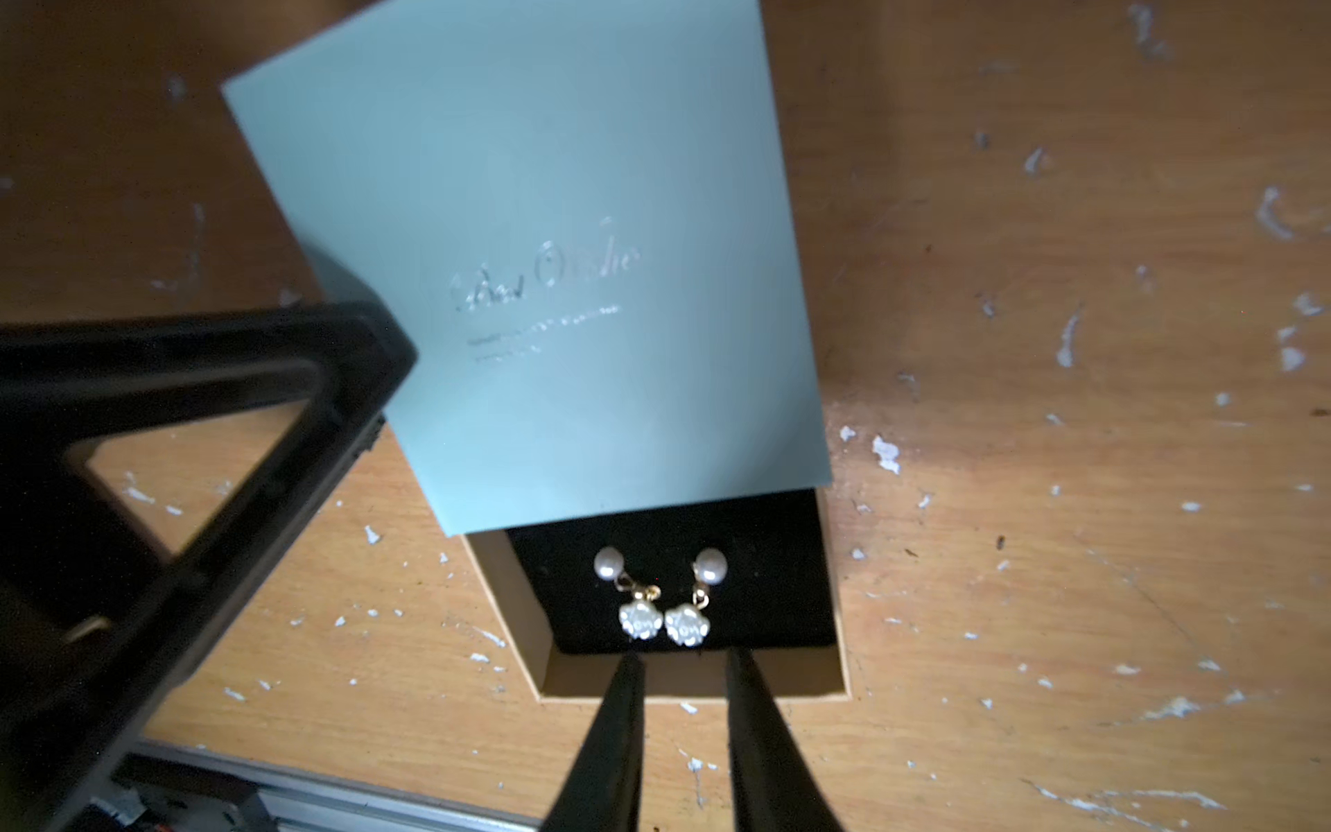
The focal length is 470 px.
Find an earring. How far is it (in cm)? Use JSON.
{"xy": [640, 616], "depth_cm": 12.7}
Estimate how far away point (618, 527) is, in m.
0.120
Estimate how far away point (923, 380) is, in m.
0.114
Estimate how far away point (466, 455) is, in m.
0.102
